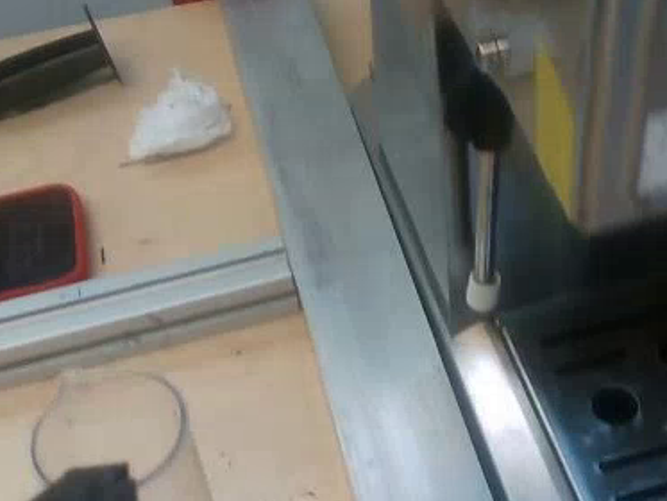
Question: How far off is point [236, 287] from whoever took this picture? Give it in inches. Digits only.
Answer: 20.6

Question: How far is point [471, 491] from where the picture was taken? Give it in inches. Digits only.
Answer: 16.1

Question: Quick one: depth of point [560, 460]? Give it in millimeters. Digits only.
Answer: 408

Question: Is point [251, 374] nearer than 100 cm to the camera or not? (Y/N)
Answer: Y.

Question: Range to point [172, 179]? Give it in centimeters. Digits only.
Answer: 61.9

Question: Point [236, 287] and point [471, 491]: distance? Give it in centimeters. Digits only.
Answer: 16.9

